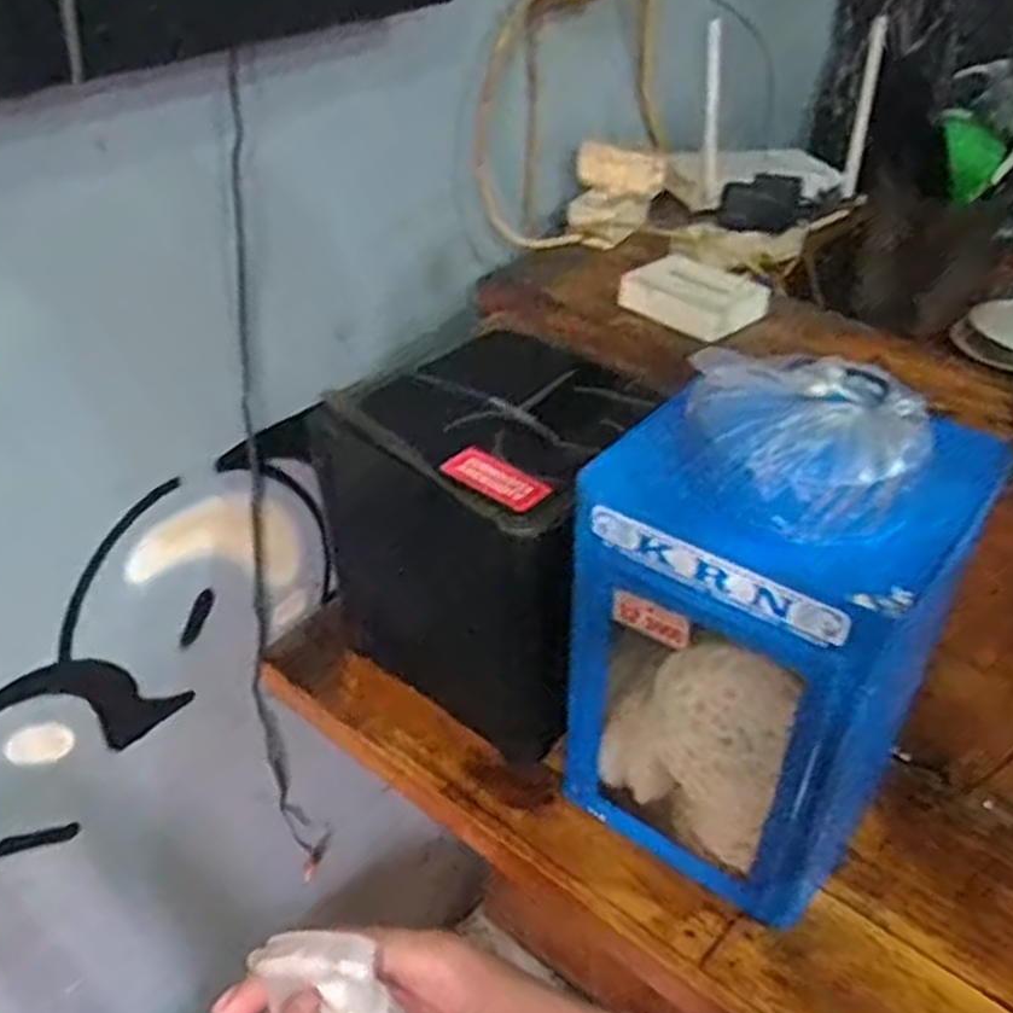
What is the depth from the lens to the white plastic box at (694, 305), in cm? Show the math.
Opposite edges: (623, 275), (760, 321)
Real span parallel to the image plane ~ 13.9 cm
Span in pixels = sqrt((760 - 623)**2 + (321 - 275)**2) = 145 px
Focal length ~ 950 px
Depth = focal length * real span / span in pixels = 950 * 13.9 / 145 = 91.1 cm
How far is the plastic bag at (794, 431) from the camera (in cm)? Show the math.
Opposite edges: (688, 426), (933, 426)
Real span parallel to the image plane ~ 15.9 cm
Span in pixels = 933 - 688 = 245 px
Depth = focal length * real span / span in pixels = 950 * 15.9 / 245 = 61.7 cm
